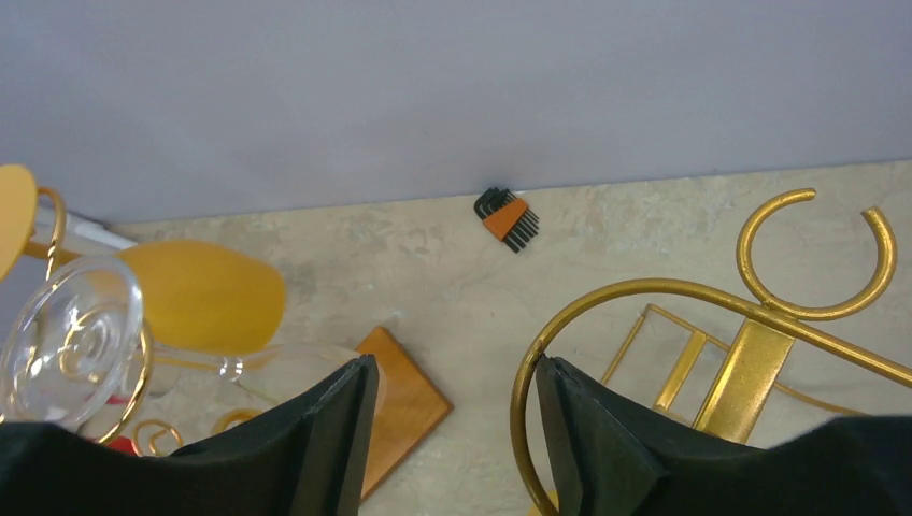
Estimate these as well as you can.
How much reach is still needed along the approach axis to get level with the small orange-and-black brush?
I'd say 30.8 centimeters.
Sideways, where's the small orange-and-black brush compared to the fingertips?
4.6 centimeters to the right or so.
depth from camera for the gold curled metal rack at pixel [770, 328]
It's roughly 11.9 centimeters from the lens.
